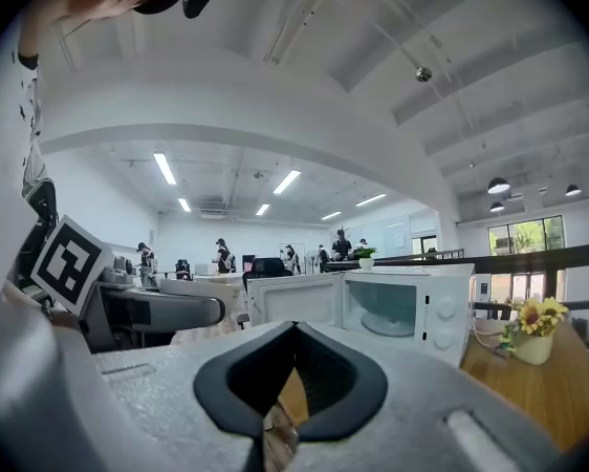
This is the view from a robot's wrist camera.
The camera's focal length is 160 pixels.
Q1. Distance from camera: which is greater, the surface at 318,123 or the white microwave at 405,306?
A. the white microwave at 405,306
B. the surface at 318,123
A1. B.

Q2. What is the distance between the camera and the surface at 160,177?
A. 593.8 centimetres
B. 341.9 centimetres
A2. B.

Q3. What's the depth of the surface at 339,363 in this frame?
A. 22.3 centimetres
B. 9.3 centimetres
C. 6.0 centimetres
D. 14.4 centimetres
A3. C.

